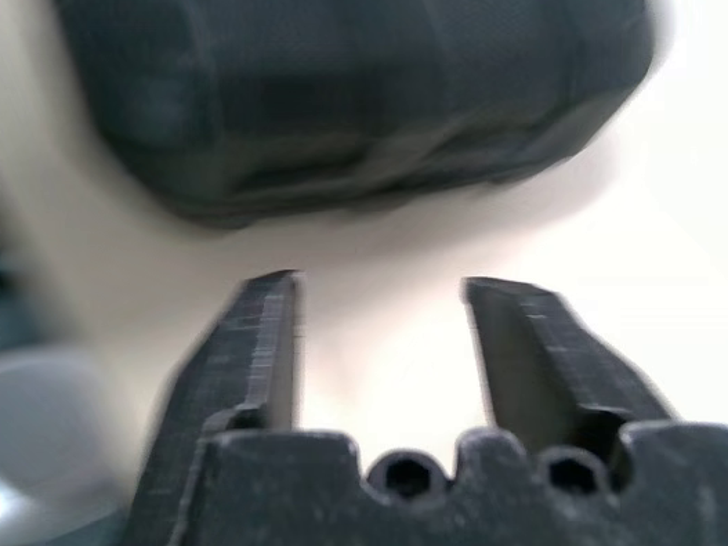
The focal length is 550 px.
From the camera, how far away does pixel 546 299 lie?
81 mm

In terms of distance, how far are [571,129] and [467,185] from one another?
3.6cm

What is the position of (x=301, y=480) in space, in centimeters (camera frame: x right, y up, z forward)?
(-0.6, -2.0, 5.1)

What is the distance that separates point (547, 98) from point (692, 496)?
4.98 inches

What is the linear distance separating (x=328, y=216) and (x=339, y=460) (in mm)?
113

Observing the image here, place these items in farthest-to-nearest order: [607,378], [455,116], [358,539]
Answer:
[455,116] → [607,378] → [358,539]

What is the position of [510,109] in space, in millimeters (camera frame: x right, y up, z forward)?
(40, 45, 150)

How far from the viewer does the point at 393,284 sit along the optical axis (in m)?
0.158

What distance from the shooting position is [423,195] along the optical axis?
168 millimetres

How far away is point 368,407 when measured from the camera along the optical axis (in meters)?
0.147

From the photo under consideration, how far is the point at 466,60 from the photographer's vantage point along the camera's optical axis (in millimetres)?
137

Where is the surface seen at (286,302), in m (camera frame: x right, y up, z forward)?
(-0.012, -0.004, 0.082)

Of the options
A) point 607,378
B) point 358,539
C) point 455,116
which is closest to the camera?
point 358,539

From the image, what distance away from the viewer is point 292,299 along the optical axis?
3.43 inches

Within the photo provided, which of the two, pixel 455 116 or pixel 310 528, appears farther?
pixel 455 116

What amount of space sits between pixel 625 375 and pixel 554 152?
0.408 ft

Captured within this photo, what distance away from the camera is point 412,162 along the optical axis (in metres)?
0.158

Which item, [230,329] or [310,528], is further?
[230,329]

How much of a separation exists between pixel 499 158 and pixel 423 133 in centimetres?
3.9

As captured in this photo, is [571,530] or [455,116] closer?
[571,530]

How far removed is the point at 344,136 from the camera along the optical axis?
0.137m

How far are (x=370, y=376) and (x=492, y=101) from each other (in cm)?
8.0

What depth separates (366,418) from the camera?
0.147 metres
